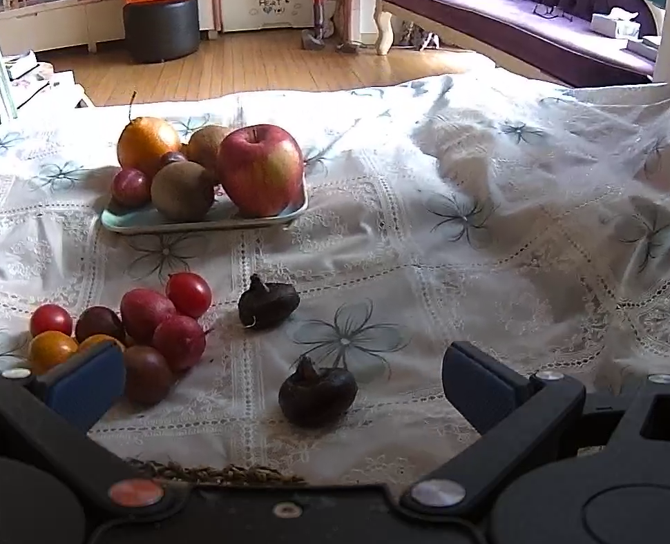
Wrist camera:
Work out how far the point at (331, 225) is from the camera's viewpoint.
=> 44.3 centimetres
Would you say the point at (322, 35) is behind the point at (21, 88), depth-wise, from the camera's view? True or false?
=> True
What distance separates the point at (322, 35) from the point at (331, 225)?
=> 241.4 centimetres
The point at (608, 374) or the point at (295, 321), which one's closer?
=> The point at (608, 374)
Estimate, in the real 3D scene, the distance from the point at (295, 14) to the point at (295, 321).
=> 274.9 centimetres
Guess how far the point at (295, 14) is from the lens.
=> 266.7 centimetres
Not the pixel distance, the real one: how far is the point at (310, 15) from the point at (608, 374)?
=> 282.7 centimetres
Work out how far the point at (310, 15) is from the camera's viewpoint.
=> 265.7 centimetres
